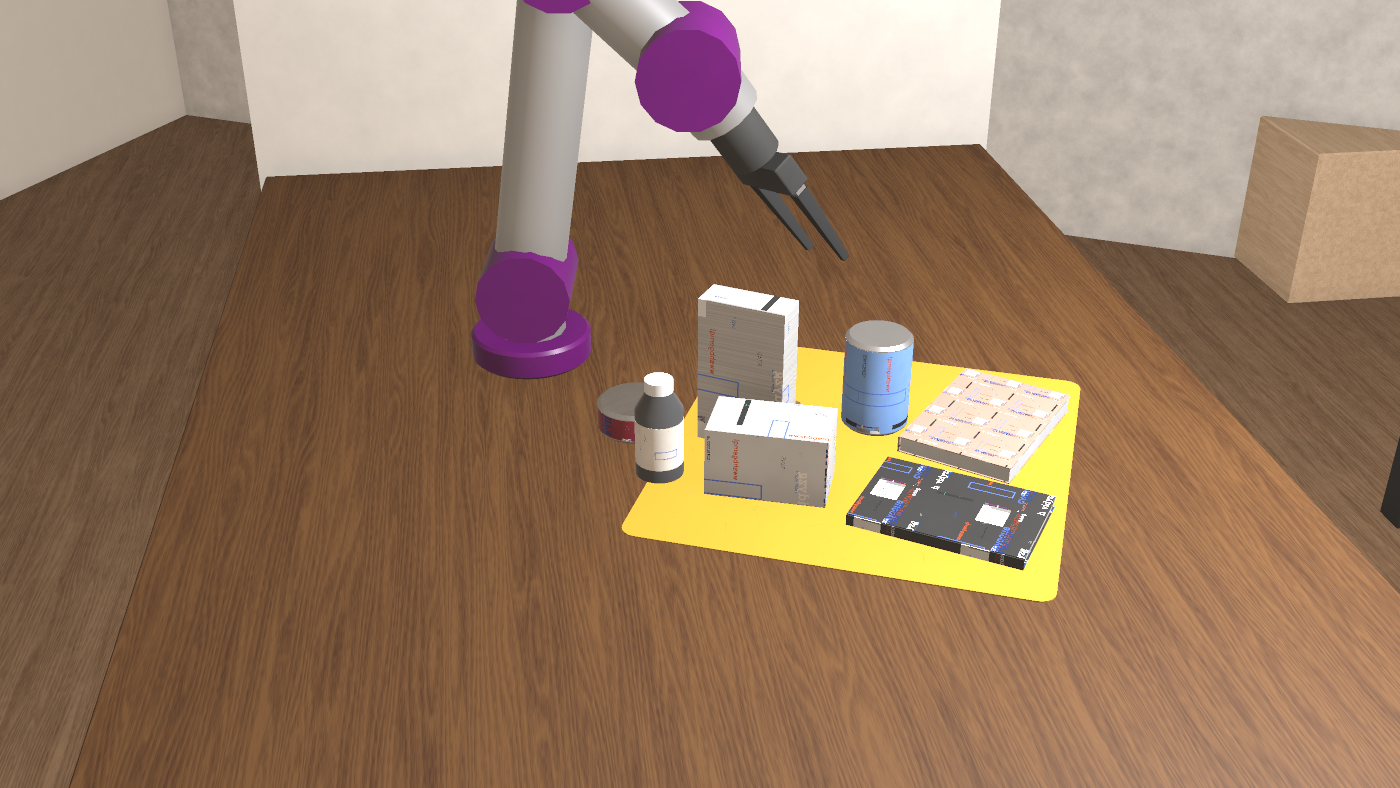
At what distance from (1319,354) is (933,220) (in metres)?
1.633

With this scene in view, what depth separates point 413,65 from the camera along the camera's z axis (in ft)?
7.562

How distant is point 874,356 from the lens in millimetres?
1589

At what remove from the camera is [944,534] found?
4.747ft

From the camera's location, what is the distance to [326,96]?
230.9 cm

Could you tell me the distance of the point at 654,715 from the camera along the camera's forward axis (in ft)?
4.055

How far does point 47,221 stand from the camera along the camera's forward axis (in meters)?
4.105

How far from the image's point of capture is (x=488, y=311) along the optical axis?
5.660ft

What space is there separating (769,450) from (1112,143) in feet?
8.827

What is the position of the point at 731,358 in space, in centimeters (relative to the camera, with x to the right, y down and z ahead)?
(3.3, -3.8, 157.0)

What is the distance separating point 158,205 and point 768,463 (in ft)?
10.531

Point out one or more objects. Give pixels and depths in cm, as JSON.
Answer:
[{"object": "bottle", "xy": [659, 431], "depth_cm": 152.1}, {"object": "can", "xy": [877, 377], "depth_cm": 160.0}]

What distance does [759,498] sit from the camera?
152.2 centimetres

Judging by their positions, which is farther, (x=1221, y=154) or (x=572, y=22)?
(x=1221, y=154)

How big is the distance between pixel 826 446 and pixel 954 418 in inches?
8.81

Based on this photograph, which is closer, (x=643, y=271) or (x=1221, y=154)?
(x=643, y=271)

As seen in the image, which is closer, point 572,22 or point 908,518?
point 908,518

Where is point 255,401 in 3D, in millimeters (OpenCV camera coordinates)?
(-511, 9, 1708)
